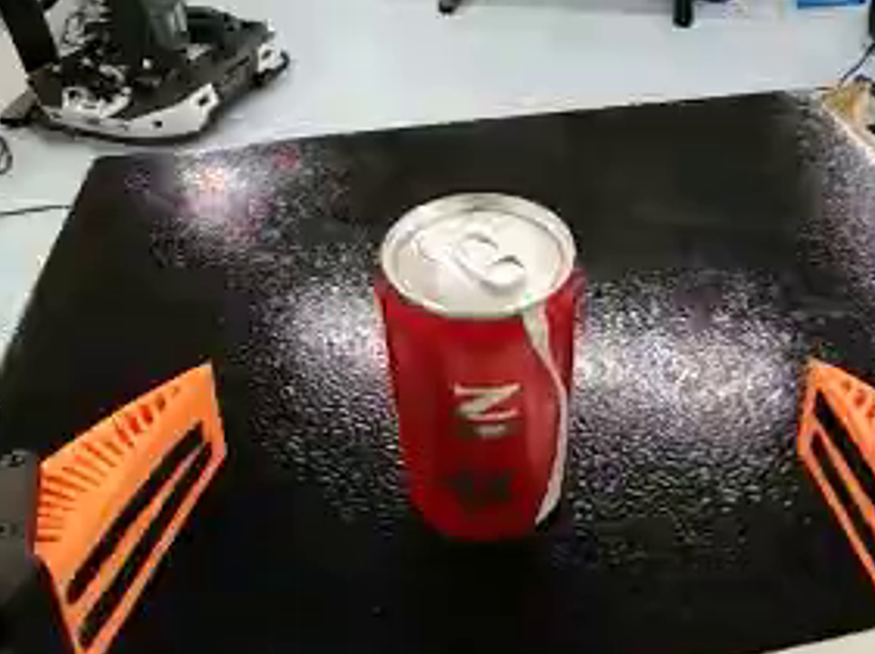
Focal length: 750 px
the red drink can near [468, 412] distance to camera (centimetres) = 20.3
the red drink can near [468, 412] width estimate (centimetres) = 5.3
